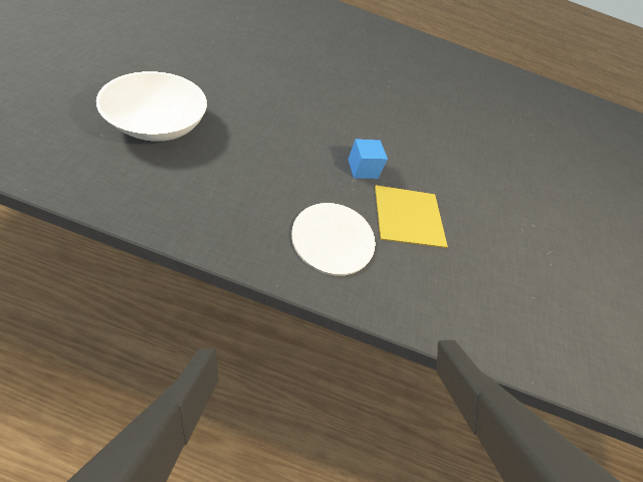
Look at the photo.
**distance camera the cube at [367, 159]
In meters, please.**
0.39 metres

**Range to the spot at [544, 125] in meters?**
0.60 metres

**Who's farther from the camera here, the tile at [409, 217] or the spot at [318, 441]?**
The spot at [318, 441]

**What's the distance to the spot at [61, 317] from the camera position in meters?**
0.84 metres

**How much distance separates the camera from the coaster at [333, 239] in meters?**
0.36 metres

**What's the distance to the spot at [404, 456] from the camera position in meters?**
0.82 metres

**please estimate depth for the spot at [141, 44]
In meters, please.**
0.49 metres

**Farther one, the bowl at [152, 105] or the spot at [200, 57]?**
The spot at [200, 57]

